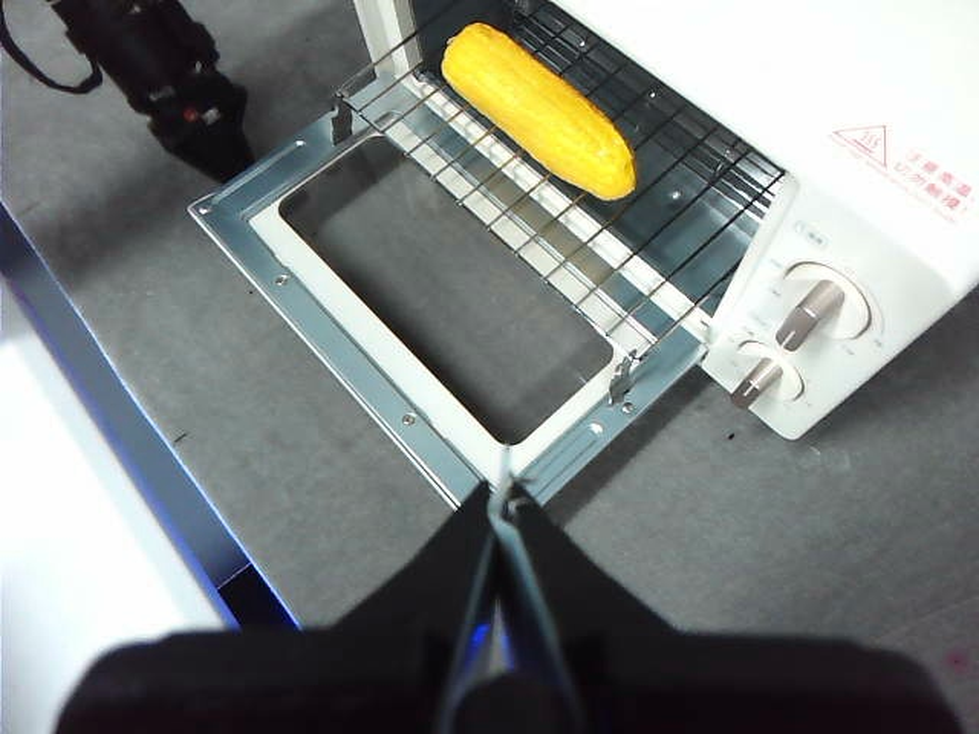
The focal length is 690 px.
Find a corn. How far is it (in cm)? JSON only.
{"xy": [539, 109], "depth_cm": 35.8}
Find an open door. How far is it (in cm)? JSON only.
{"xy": [306, 276], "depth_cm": 42.0}
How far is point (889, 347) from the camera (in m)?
0.258
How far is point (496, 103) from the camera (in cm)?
37.5
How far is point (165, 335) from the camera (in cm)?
45.1
